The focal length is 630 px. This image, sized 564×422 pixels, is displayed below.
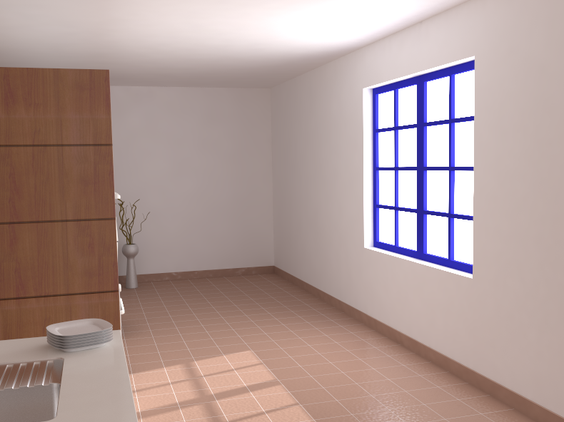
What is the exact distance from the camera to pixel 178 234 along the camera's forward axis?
8.28 m

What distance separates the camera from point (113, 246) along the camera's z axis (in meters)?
3.46

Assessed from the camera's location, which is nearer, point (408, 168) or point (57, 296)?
point (57, 296)

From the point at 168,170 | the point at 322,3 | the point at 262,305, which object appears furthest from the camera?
the point at 168,170

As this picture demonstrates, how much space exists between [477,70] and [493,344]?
1725mm

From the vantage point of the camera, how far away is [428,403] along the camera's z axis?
3.85 meters

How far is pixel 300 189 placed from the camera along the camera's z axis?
7.45 metres

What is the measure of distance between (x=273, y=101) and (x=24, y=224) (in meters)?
5.46

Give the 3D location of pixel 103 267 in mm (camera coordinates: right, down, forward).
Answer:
(-976, 310, 3447)

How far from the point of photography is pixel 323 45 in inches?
218

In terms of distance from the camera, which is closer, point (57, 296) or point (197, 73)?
point (57, 296)

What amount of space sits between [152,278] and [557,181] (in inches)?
231

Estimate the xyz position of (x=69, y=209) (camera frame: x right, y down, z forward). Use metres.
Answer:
(-1.13, -0.01, 3.38)

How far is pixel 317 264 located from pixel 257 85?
2605 millimetres

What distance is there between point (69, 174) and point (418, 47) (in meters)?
2.72

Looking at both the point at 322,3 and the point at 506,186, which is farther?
the point at 322,3

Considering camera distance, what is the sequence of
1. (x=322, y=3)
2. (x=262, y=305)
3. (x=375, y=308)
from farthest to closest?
(x=262, y=305) → (x=375, y=308) → (x=322, y=3)

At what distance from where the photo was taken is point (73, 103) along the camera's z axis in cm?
335

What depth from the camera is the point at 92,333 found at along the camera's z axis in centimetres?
236

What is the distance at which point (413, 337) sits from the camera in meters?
4.93

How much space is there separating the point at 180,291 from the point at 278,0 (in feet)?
14.3

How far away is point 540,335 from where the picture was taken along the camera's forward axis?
3.53 meters

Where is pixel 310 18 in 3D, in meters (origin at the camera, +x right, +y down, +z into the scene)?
(0.20, -1.35, 4.47)
